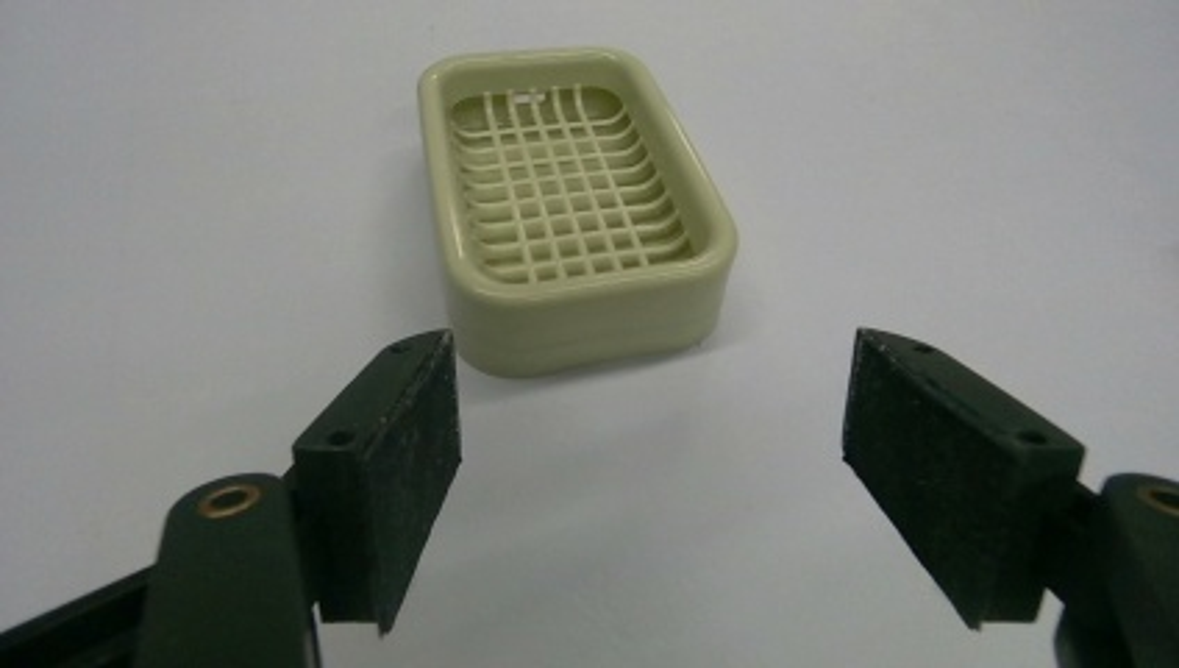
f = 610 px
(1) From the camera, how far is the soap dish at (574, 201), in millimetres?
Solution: around 202 mm
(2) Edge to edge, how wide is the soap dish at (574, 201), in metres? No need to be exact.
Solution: around 0.08 m
